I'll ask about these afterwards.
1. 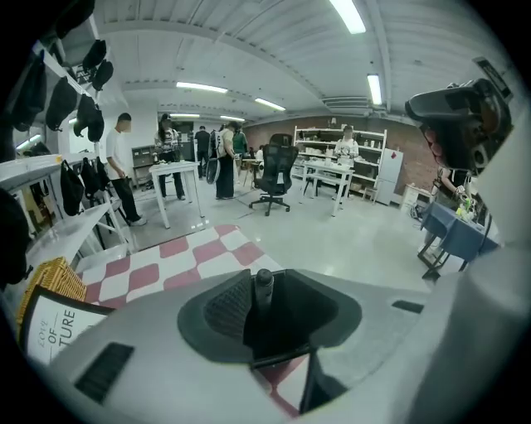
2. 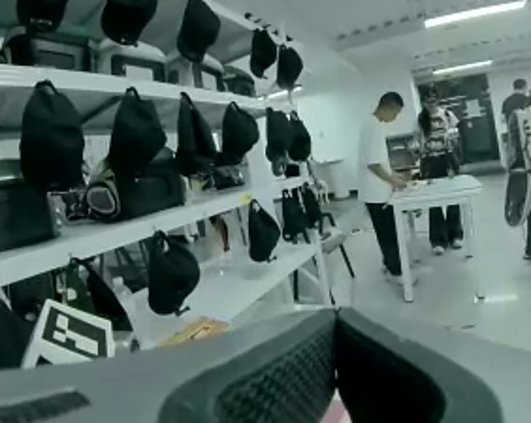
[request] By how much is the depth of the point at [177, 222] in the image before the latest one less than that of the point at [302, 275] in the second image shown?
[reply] 0.72 meters
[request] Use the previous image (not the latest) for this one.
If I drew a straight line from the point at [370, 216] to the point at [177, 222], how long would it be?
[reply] Roughly 3.29 meters
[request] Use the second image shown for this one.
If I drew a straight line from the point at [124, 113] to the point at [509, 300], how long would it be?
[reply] Roughly 2.16 meters
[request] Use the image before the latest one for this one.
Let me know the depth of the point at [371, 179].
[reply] Roughly 2.85 meters
